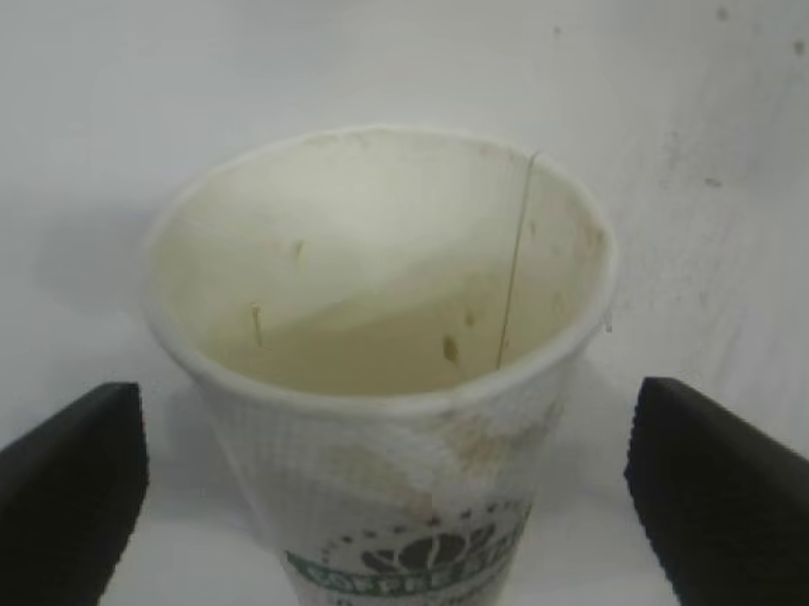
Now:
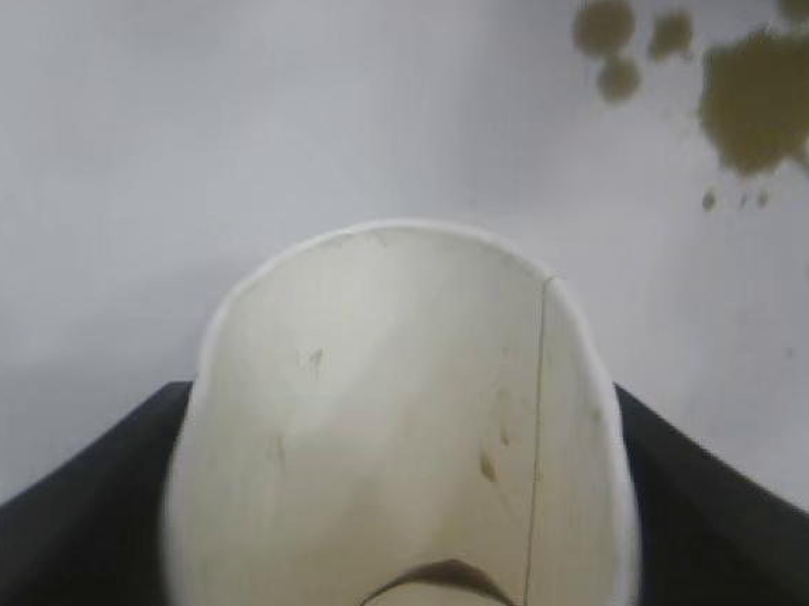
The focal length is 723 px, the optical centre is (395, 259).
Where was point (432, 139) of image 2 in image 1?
out of view
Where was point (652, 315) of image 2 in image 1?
[617, 56]
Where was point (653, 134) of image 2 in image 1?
out of view
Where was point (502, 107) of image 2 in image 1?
out of view
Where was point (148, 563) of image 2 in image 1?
on the gripper
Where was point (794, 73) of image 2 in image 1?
out of view
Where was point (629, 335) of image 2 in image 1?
[592, 91]
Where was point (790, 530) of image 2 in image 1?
on the gripper
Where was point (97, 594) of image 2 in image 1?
on the gripper
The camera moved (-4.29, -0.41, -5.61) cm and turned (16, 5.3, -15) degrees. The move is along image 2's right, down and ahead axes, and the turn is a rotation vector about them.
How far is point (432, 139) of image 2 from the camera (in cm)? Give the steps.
In image 1: out of view, so can't triangulate
Depth ≈ 23.6 cm
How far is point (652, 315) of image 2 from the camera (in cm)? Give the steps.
In image 1: (617, 56)
Lens distortion: small
Corrected for the turn = (617, 56) rotated by (-16, -5.3, 15) degrees = (558, 315)
Disparity in x = 558 − 652 = -94 px
Pixels from centre = 558 − 395 = 163 px
Depth = (focal length × move right − pixels from centre × move ahead) / disparity = (723 × (-4.29) − 163 × (-5.61)) / (-94) = (-3101.67 − (-914.43)) / (-94) = -2187.24 / (-94) = 23.3 cm
